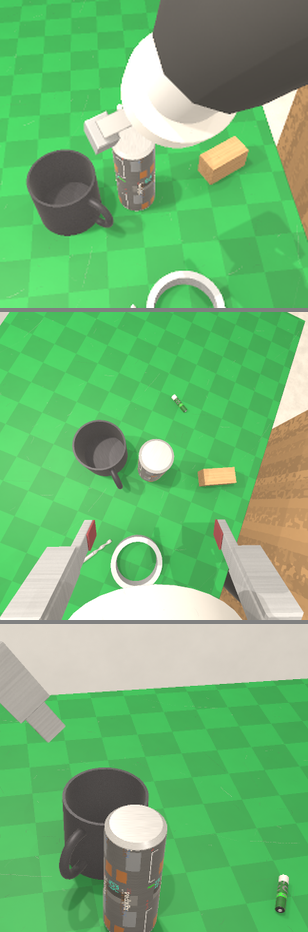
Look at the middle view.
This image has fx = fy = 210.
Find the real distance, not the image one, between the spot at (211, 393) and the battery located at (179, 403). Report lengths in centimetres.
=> 8.7cm
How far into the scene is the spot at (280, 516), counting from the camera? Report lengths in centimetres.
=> 75.0cm
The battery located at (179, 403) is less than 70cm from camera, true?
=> yes
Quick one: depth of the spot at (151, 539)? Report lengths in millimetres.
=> 416mm
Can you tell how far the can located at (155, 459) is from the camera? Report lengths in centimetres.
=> 30.7cm
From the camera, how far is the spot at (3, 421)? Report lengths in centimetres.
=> 43.1cm
